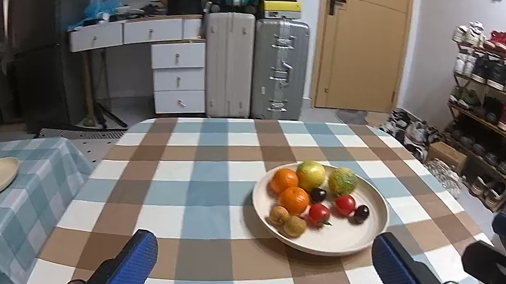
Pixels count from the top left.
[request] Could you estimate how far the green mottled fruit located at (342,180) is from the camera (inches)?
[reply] about 14.7 in
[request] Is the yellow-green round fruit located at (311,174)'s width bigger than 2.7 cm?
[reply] yes
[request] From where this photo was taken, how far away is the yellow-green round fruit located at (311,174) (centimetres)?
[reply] about 38.0 cm
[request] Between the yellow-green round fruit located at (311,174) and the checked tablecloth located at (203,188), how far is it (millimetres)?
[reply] about 165 mm
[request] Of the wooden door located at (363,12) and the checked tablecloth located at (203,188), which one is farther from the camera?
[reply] the wooden door
